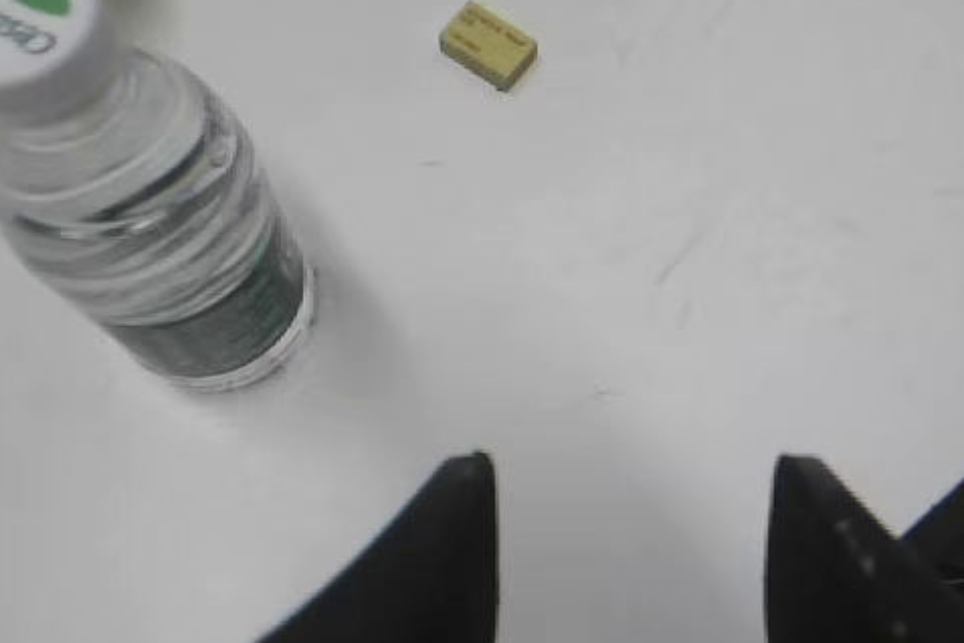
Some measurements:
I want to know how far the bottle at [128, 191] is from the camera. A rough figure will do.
Approximately 8 inches

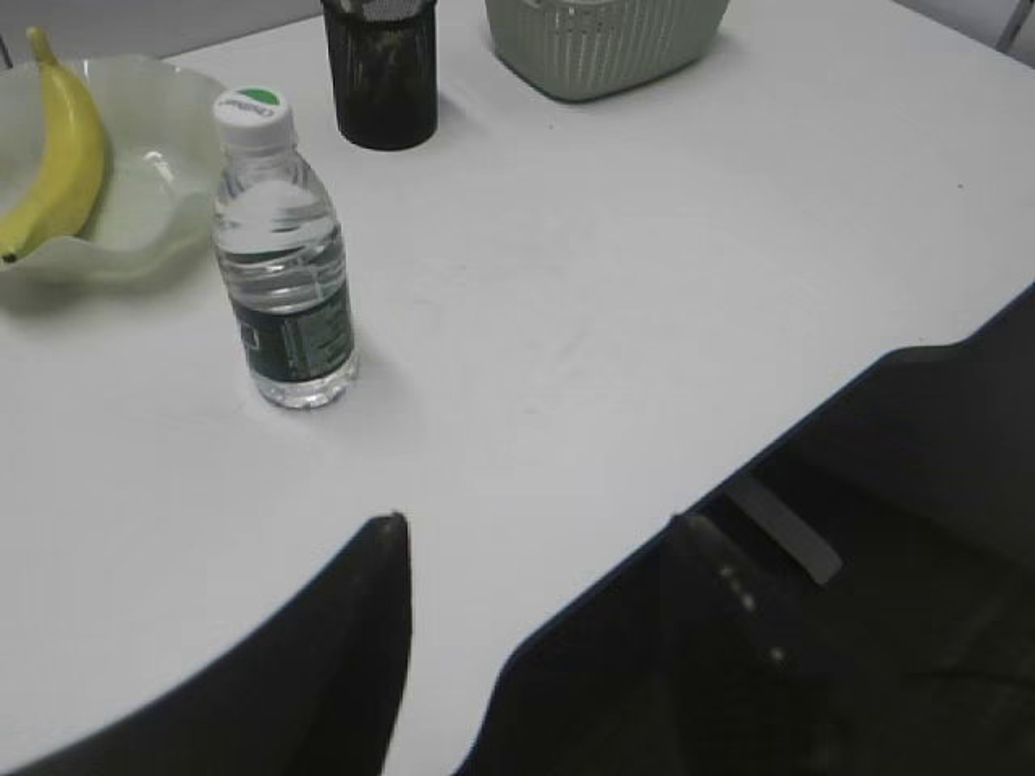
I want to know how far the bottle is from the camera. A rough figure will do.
Approximately 14 inches

